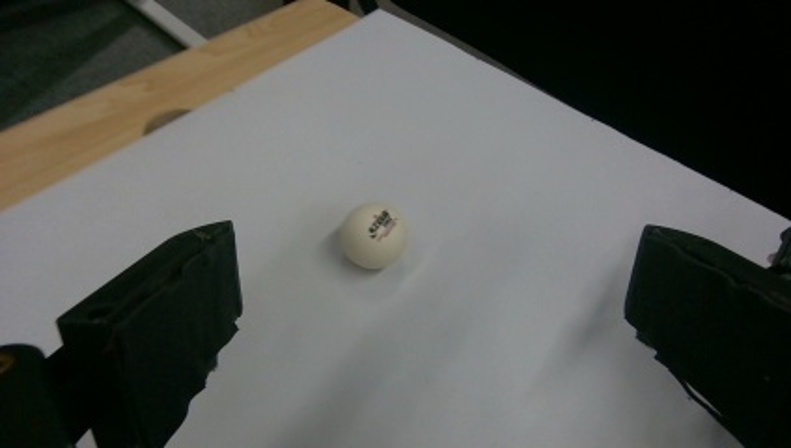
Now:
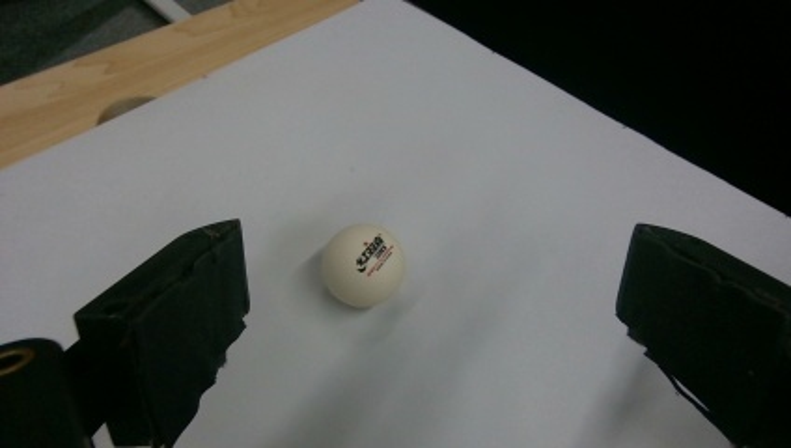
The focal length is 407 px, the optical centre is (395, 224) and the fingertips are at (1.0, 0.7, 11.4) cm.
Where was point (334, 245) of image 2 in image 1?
[350, 220]
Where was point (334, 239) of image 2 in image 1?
[349, 216]
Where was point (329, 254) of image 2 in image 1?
[346, 228]
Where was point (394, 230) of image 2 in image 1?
[398, 208]
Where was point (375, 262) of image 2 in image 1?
[383, 230]
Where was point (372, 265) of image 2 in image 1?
[380, 233]
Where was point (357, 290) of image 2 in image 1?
[370, 254]
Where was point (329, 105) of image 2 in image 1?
[338, 111]
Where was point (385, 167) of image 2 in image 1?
[387, 160]
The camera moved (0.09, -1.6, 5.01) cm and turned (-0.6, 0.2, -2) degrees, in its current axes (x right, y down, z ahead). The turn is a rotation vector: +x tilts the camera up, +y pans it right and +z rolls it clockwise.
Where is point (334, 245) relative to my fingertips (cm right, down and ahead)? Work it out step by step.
Match in image 1: (350, 220)
Lens distortion: small
Without the rotation = (350, 220) rotated by (0.6, -0.2, 2) degrees = (349, 214)
Shift in y = 214 - 245 = -31 px
Pixels from centre = 214 - 224 = -10 px
Depth = (focal length × move down - pixels from centre × move ahead) / shift = (407 × (-1.6) - (-10) × 5.01) / (-31) = (-651.2 - (-50.1)) / (-31) = -601.1 / (-31) = 19.4 cm
Right of the camera = (x - centre x) × depth / focal length = (334 - 395) × 19.4 / 407 = -2.9 cm
Down from the camera = (y - centre y) × depth / focal length = (245 - 224) × 19.4 / 407 = 1.0 cm
From the fingertips = (right, down, depth) - fingertips = (-2.9, 1.0, 19.4) - (1.0, 0.7, 11.4) = (-3.9, 0.3, 8.0) cm
Would the fingertips close on that exact spot? no
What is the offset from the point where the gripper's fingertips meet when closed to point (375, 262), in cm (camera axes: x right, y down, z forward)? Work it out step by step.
Match in image 1: (383, 230)
Lens distortion: small
Without the rotation = (383, 230) rotated by (0.6, -0.2, 2) degrees = (381, 225)
Shift in y = 225 - 262 = -37 px
Pixels from centre = 225 - 224 = 1 px
Depth = (focal length × move down - pixels from centre × move ahead) / shift = (407 × (-1.6) - 1 × 5.01) / (-37) = (-651.2 - 5.01) / (-37) = -656.21 / (-37) = 17.7 cm
Right of the camera = (x - centre x) × depth / focal length = (375 - 395) × 17.7 / 407 = -0.9 cm
Down from the camera = (y - centre y) × depth / focal length = (262 - 224) × 17.7 / 407 = 1.7 cm
From the fingertips = (right, down, depth) - fingertips = (-0.9, 1.7, 17.7) - (1.0, 0.7, 11.4) = (-1.9, 1.0, 6.3) cm
Would the fingertips close on that exact spot? no
